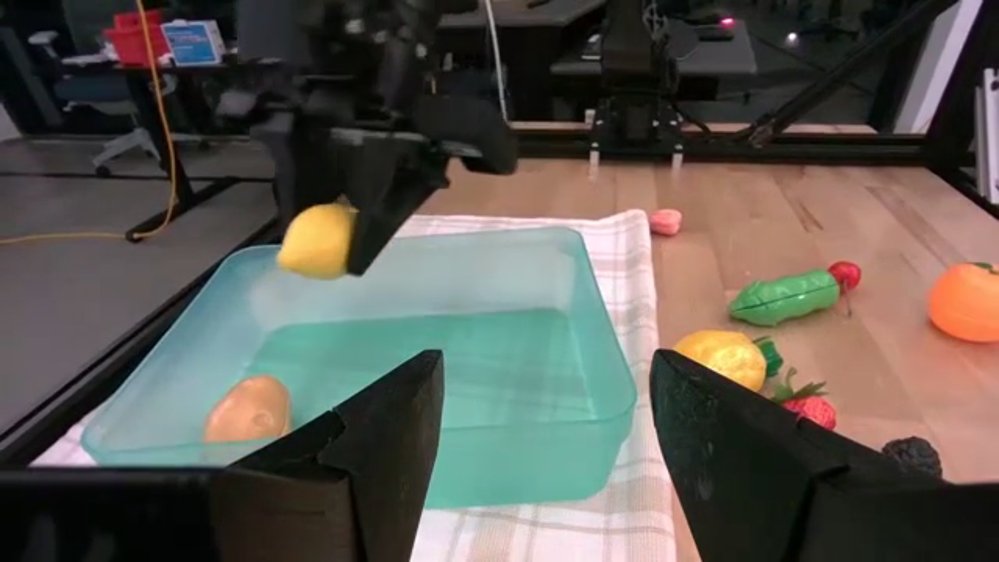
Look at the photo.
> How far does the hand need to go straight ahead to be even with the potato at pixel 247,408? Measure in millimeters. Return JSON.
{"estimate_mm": 134}
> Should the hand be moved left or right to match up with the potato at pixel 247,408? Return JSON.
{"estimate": "left"}
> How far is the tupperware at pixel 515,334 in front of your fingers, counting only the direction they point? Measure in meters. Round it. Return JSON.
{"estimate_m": 0.24}
